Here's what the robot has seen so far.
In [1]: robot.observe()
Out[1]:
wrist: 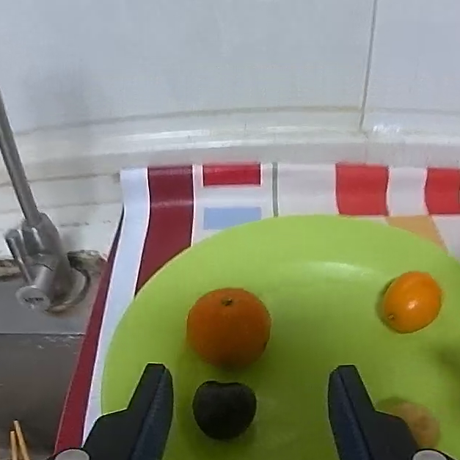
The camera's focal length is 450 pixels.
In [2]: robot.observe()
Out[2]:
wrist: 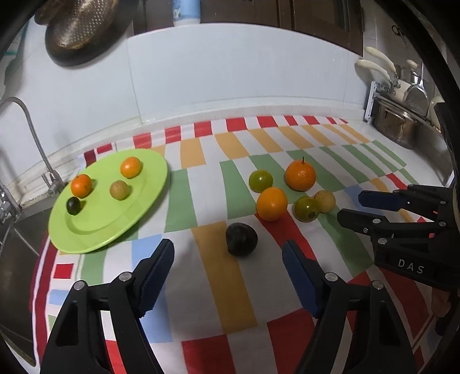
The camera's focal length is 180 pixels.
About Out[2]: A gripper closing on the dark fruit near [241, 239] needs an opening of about 2.8 centimeters.
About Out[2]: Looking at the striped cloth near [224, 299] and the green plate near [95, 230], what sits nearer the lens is the striped cloth.
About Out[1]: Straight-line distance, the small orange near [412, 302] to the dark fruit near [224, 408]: 11.1 centimeters.
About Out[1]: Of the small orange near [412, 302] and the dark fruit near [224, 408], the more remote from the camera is the small orange.
